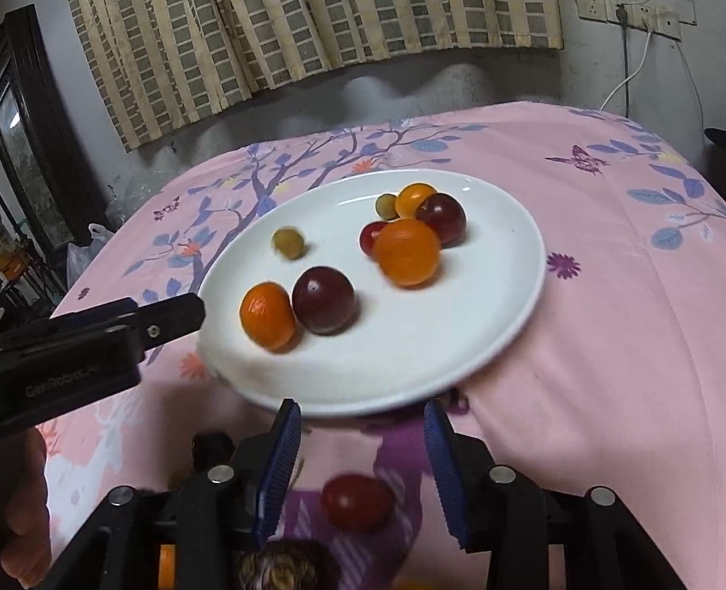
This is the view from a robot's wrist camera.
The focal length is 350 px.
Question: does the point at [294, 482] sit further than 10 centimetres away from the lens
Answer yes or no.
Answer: Yes

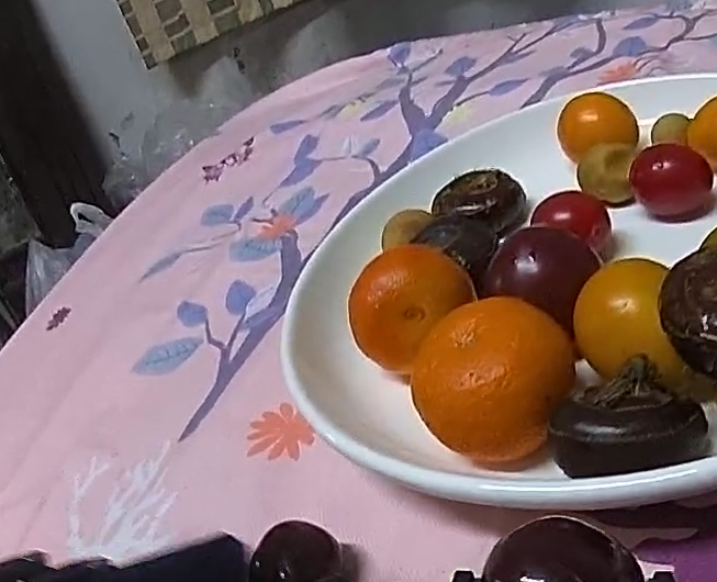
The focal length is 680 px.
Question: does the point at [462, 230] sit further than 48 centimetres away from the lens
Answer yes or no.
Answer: No

